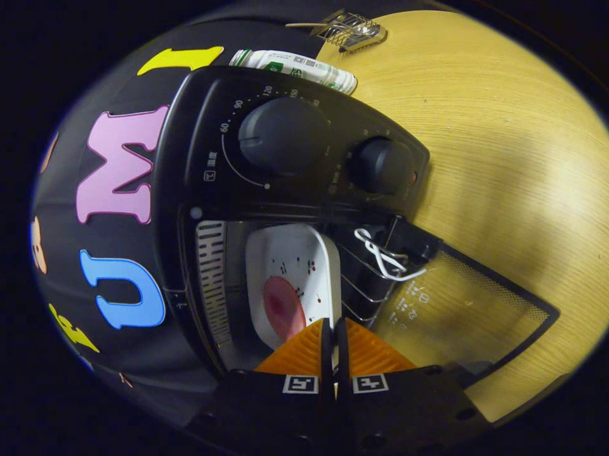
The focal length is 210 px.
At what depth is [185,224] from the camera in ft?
0.243

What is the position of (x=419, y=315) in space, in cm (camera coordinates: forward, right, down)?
(16.0, 10.7, 9.6)

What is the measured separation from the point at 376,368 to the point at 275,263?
0.539 feet

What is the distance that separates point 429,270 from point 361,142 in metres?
0.139

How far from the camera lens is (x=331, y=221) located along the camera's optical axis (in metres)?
0.114

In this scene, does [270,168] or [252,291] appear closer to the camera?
[270,168]

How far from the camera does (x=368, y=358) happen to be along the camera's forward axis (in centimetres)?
8.1

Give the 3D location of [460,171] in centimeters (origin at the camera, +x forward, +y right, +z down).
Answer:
(13.3, 12.9, -5.8)

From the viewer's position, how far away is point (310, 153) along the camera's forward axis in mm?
75

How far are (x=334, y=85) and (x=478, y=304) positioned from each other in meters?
0.349

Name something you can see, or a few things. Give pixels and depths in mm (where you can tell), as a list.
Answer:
- white plate [290, 260]: 192 mm
- smaller knob [383, 166]: 96 mm
- glass door [464, 310]
- white bottle [293, 66]
- wire rack [363, 285]
- large knob [281, 135]: 67 mm

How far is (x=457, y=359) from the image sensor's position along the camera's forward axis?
11.2cm

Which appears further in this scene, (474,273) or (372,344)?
(474,273)

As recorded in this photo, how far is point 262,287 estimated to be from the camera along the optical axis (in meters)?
0.247

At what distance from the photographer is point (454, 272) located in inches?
5.35

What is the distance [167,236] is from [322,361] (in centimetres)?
9.7

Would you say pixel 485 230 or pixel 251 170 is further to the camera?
pixel 485 230

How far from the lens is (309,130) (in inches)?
2.77
